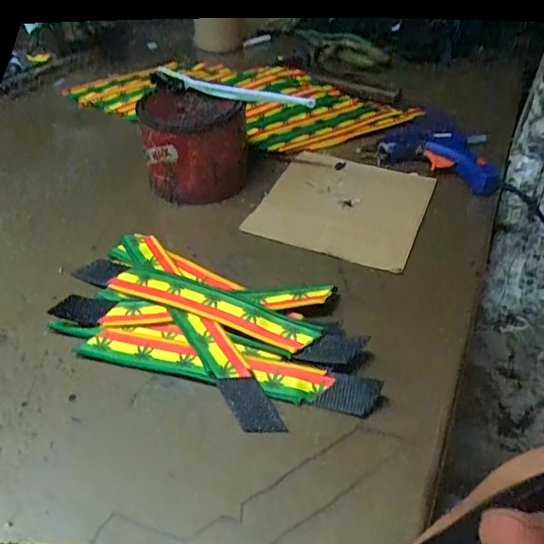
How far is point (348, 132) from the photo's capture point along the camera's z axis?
0.617 metres

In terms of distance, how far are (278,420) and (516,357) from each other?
0.422 meters

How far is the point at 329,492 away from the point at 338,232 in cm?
24.9

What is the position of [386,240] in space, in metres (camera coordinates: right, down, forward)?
(0.107, -0.029, 0.489)

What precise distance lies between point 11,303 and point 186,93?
0.867 feet

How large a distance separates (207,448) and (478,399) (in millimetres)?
502

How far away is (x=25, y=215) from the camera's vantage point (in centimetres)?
53.5

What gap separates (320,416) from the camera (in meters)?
0.352

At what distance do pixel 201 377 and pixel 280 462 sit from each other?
0.265 feet

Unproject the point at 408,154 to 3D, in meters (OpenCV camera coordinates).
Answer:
(0.149, -0.128, 0.575)

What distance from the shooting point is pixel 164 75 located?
1.757ft

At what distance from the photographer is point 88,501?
0.312 m

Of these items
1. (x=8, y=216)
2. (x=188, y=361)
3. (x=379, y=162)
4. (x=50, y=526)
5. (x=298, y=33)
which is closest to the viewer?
(x=50, y=526)

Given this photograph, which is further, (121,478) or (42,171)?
(42,171)

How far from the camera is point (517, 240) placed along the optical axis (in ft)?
1.940

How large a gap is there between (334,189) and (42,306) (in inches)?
11.92

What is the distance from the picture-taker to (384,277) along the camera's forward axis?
0.455 meters

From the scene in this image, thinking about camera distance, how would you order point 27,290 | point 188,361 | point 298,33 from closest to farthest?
1. point 188,361
2. point 27,290
3. point 298,33

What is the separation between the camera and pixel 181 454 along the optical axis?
1.102 feet

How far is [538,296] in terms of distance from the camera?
1.911ft

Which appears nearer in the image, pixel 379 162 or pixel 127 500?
pixel 127 500

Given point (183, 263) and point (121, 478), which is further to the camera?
point (183, 263)

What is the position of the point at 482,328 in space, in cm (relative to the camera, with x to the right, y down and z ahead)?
(25.7, 6.9, 64.4)
